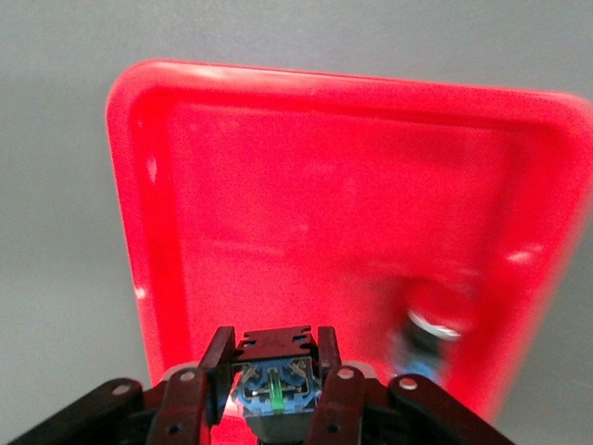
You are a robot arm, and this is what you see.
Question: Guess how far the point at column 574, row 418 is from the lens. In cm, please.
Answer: 29.7 cm

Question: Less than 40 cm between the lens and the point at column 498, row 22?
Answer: yes

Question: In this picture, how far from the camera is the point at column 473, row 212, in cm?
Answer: 22.7 cm

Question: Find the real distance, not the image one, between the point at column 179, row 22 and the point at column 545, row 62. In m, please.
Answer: 0.198 m

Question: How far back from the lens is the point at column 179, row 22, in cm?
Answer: 19.8 cm

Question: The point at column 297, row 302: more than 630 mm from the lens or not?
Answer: no

